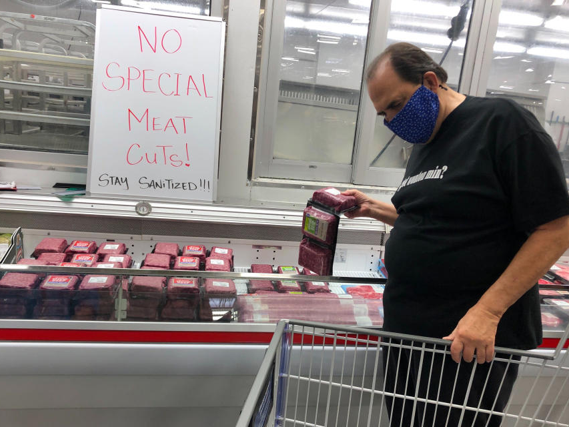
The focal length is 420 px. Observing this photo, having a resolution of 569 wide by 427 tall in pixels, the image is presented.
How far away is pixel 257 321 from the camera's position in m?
1.66

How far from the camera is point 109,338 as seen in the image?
1.55 m

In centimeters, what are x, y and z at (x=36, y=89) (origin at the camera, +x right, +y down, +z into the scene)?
(-144, -72, 240)

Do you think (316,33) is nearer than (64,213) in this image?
No

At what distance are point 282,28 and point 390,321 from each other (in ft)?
6.54

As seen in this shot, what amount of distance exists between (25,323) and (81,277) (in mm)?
250

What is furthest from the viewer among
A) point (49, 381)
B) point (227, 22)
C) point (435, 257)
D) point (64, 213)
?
point (227, 22)

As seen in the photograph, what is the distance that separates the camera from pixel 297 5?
268cm

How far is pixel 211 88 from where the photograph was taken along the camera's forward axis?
2.33 metres

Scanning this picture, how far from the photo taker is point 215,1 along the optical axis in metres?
2.55

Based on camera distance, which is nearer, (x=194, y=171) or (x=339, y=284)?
(x=339, y=284)

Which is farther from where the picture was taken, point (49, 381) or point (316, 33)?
point (316, 33)

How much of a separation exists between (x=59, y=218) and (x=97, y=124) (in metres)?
0.54

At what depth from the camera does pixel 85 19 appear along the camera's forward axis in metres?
2.49

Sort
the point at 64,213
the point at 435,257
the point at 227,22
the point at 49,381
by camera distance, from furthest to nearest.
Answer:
the point at 227,22 > the point at 64,213 > the point at 49,381 > the point at 435,257

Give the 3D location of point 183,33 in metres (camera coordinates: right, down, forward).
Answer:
(-0.56, -0.99, 2.30)

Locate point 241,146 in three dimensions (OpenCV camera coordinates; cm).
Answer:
(-27, -43, 267)

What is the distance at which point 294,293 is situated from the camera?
1.76 metres

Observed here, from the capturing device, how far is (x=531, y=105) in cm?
309

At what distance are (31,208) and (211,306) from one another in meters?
1.15

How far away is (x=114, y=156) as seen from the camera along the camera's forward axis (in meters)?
2.23

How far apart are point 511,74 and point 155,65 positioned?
241 centimetres

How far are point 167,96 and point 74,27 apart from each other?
777 millimetres
